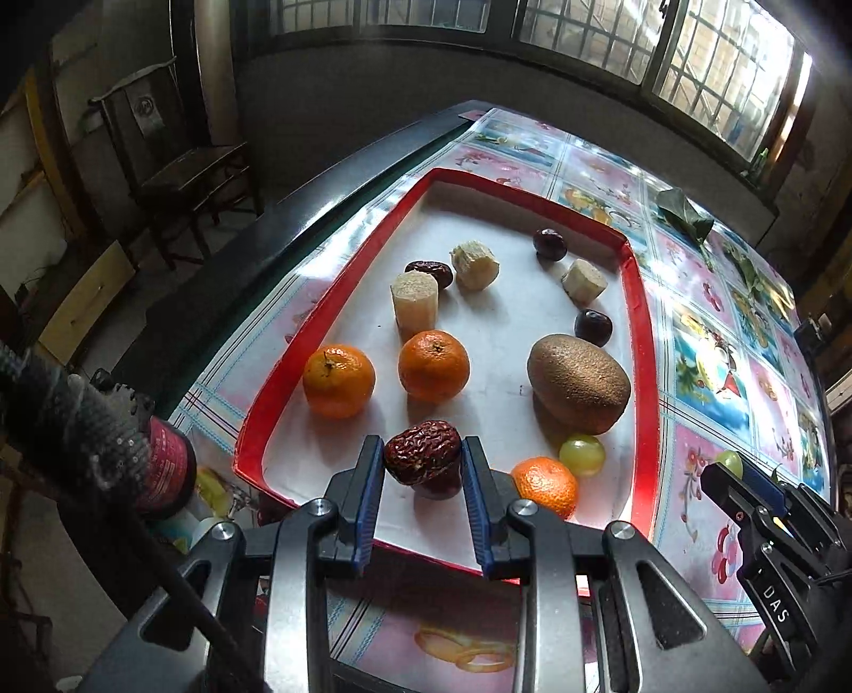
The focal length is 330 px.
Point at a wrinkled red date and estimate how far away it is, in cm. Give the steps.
Position in the image: (424, 448)
Edge pixels: (388, 471), (457, 432)
Span in the image = √((457 - 388)² + (471 - 432)²) = 79 px
True span ≈ 2.9 cm
Depth = focal length × true span / span in the image = 330 × 2.9 / 79 = 12.1 cm
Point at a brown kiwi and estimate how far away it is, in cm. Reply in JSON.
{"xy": [575, 378], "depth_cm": 15.2}
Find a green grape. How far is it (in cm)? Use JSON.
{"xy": [581, 453], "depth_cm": 14.7}
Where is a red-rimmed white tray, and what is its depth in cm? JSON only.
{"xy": [288, 451], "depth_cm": 15.4}
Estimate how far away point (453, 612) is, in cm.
12.1
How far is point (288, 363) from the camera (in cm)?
15.7
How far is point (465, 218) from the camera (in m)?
0.27
